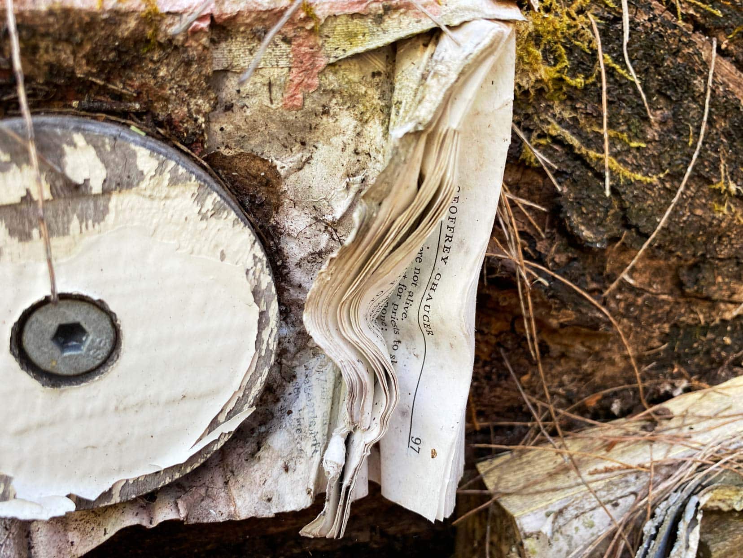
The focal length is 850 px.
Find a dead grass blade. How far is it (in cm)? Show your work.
Pixel: (683, 180)
Opposite edges: (608, 294), (714, 39)
Size in pixels = sqrt((714 - 608)^2 + (294 - 39)^2) = 276 px
Physical size: about 7.7 cm
Distance from the camera = focal length * physical size / size in pixels = 850 * 7.7 / 276 = 23.7 cm
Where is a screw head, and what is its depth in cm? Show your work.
Pixel: (68, 336)
Opposite edges: (20, 338), (116, 335)
Size in pixels = sqrt((116 - 20)^2 + (338 - 335)^2) = 96 px
Physical size: about 2.0 cm
Distance from the camera = focal length * physical size / size in pixels = 850 * 2.0 / 96 = 17.7 cm
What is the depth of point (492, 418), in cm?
27.4
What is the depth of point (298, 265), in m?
0.201
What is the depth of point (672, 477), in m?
0.241
